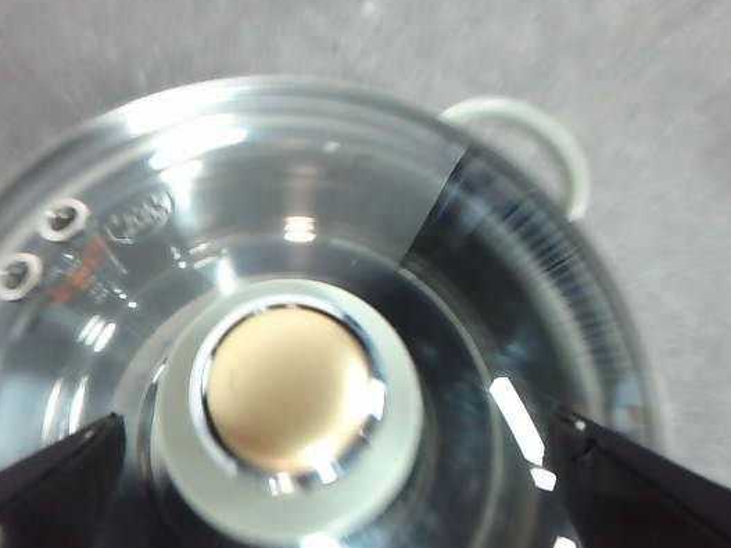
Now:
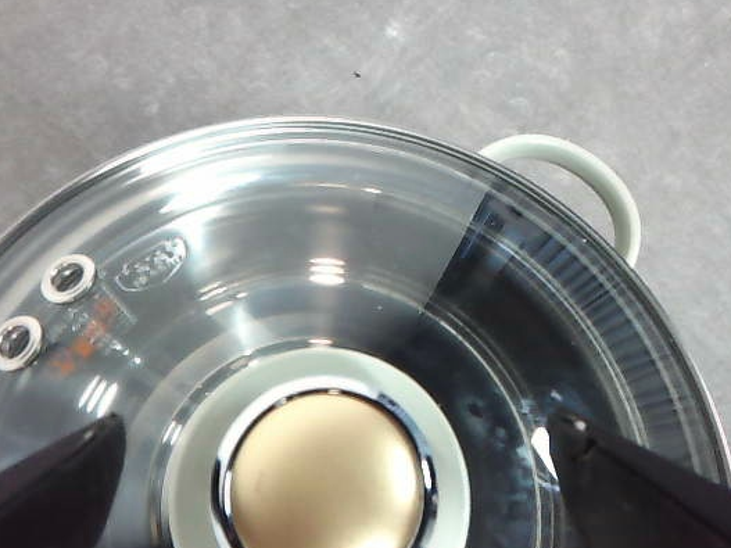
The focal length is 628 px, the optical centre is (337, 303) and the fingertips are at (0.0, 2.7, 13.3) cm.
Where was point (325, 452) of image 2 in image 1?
[290, 356]
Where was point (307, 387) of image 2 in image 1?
[275, 303]
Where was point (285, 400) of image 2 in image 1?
[255, 313]
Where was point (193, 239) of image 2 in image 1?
[178, 194]
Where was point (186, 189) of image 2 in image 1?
[172, 145]
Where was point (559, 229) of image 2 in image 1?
[528, 194]
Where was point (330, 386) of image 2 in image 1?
[297, 302]
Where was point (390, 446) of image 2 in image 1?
[347, 354]
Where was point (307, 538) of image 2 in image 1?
[273, 425]
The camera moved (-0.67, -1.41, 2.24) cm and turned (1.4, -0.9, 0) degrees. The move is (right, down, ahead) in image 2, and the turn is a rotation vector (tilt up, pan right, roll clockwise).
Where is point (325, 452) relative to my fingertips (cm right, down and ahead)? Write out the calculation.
Same point in image 1: (290, 356)
Lens distortion: small
Without the rotation = (290, 356) rotated by (-1.4, 0.9, 0) degrees = (300, 371)
Shift in y = 371 − 452 = -81 px
Pixels from centre = 371 − 303 = 68 px
Depth = (focal length × move down − pixels from centre × move ahead) / shift = (628 × (-1.41) − 68 × 2.24) / (-81) = (-885.48 − 152.32) / (-81) = -1037.8 / (-81) = 12.8 cm
Right of the camera = (x − centre x) × depth / focal length = (325 − 337) × 12.8 / 628 = -0.2 cm
Down from the camera = (y − centre y) × depth / focal length = (452 − 303) × 12.8 / 628 = 3.0 cm
Offset = (right, down, depth) − fingertips = (-0.2, 3.0, 12.8) − (0.0, 2.7, 13.3) = (-0.2, 0.3, -0.5) cm
Between the fingers? yes
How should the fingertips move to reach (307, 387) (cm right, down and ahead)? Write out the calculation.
Same point in image 1: (275, 303)
Lens distortion: small
Without the rotation = (275, 303) rotated by (-1.4, 0.9, 0) degrees = (285, 318)
Shift in y = 318 − 387 = -69 px
Pixels from centre = 318 − 303 = 15 px
Depth = (focal length × move down − pixels from centre × move ahead) / shift = (628 × (-1.41) − 15 × 2.24) / (-69) = (-885.48 − 33.6) / (-69) = -919.08 / (-69) = 13.3 cm
Right of the camera = (x − centre x) × depth / focal length = (307 − 337) × 13.3 / 628 = -0.6 cm
Down from the camera = (y − centre y) × depth / focal length = (387 − 303) × 13.3 / 628 = 1.8 cm
Offset = (right, down, depth) − fingertips = (-0.6, 1.8, 13.3) − (0.0, 2.7, 13.3) = (-0.6, -0.9, 0.0) cm
Between the fingers? yes
